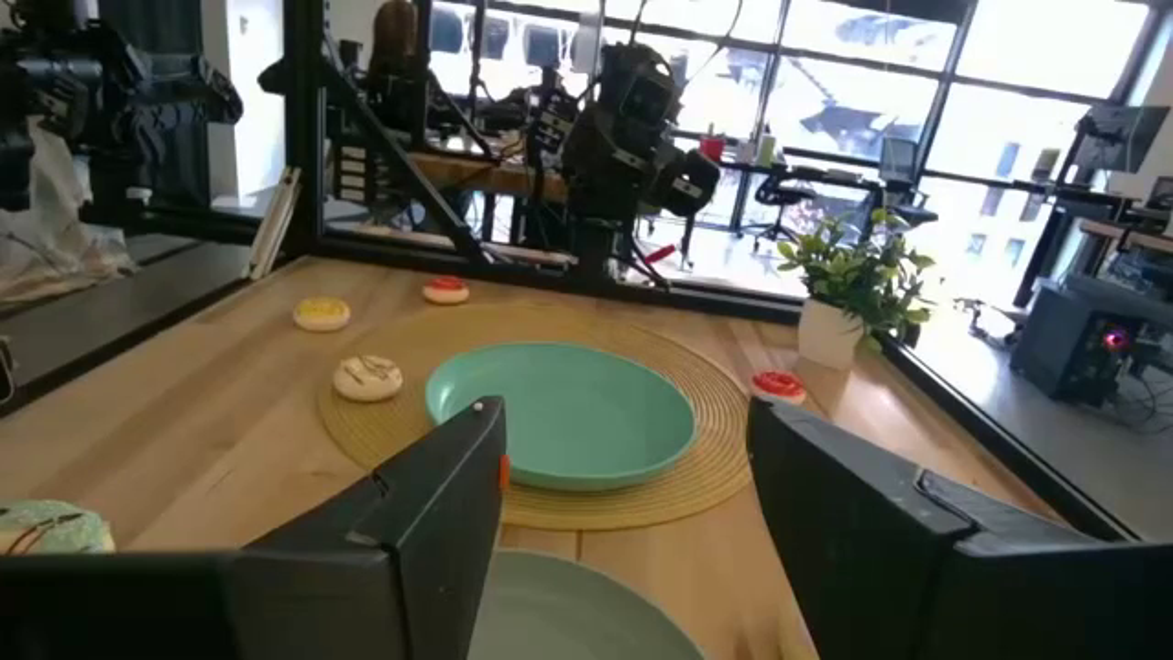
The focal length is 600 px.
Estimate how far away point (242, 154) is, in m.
3.007
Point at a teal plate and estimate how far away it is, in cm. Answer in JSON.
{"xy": [596, 413], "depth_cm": 47.2}
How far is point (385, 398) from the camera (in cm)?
45.4
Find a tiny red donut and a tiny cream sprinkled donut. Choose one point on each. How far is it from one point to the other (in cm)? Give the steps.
Tiny red donut: at (779, 384), depth ≈ 57.6 cm
Tiny cream sprinkled donut: at (369, 376), depth ≈ 45.7 cm
Offset in the image plane ≈ 35.4 cm
Depth offset = 57.6 - 45.7 = 11.9 cm
Distance = sqrt(offset in the image plane^2 + depth offset^2) = sqrt(35.4^2 + 11.9^2) = 37.3 cm
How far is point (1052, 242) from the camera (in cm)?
333.4
